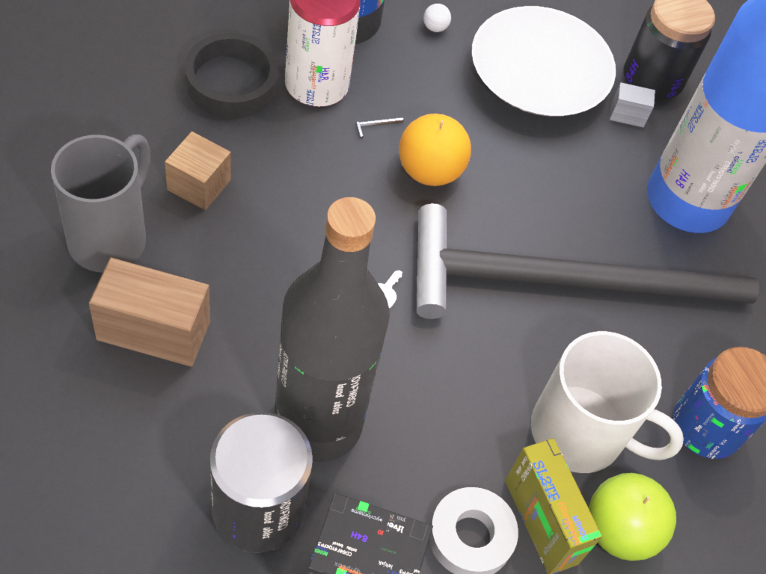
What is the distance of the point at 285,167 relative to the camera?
1.077 metres

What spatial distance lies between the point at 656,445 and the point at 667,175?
10.51 inches

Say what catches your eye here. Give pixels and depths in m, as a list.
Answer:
- mug (607,393): 0.971 m
- block (198,170): 1.009 m

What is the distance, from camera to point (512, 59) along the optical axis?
3.880ft

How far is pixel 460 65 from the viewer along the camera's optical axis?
1.175 meters

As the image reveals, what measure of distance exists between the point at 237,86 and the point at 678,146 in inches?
17.28

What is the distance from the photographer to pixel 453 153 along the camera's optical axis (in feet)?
3.410

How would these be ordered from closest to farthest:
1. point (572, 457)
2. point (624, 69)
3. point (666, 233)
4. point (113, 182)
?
1. point (572, 457)
2. point (113, 182)
3. point (666, 233)
4. point (624, 69)

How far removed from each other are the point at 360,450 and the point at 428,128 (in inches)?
12.37

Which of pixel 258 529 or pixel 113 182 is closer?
pixel 258 529

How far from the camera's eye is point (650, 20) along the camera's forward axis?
3.680 ft

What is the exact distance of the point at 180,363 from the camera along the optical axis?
3.122 ft

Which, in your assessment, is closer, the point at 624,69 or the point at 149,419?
the point at 149,419

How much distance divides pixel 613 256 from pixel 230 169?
0.377 meters

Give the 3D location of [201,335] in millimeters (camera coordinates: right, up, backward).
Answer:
(-156, -42, -954)

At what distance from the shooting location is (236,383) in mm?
949

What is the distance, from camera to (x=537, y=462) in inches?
34.11

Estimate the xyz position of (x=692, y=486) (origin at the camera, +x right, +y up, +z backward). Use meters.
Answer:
(0.265, -0.171, -0.949)
